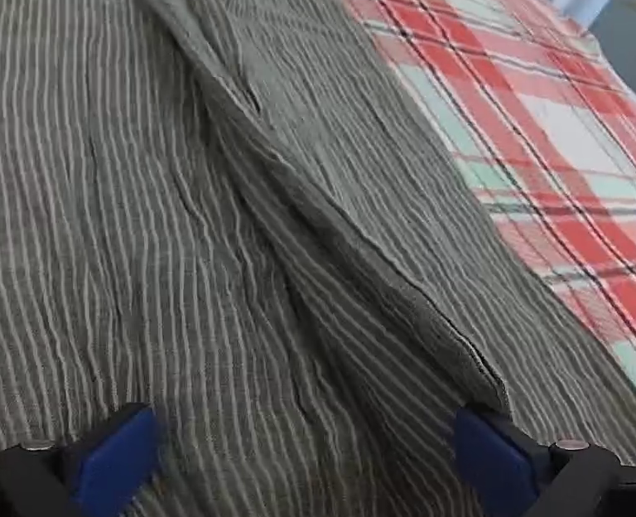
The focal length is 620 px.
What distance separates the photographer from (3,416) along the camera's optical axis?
0.122 metres

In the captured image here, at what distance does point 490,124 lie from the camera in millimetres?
362

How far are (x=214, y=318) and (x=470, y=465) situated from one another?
80mm

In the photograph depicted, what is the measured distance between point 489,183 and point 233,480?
225mm

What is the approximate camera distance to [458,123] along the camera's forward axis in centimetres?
34.5

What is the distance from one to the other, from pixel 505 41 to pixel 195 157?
0.364 metres

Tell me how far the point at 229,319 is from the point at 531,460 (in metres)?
0.095

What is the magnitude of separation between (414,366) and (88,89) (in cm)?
14.5

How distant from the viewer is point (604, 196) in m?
0.377

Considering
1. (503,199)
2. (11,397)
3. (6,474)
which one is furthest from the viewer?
(503,199)

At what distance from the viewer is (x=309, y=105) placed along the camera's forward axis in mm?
247

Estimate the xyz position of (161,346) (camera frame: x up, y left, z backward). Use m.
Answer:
(-0.023, 0.040, -0.154)

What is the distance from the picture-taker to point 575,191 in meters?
0.358

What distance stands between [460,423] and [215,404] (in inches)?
2.40

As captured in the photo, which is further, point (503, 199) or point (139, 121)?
point (503, 199)

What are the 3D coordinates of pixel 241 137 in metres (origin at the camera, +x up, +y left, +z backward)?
(0.040, 0.025, -0.200)

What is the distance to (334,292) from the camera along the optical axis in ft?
0.554

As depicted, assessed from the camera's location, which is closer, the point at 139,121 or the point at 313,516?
the point at 313,516

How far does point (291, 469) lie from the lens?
148mm

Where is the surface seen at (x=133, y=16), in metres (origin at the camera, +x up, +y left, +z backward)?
(0.100, 0.076, -0.233)

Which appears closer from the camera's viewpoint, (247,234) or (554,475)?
(554,475)

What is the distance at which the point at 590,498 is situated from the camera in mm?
76

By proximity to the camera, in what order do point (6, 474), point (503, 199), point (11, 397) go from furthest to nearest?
point (503, 199) → point (11, 397) → point (6, 474)
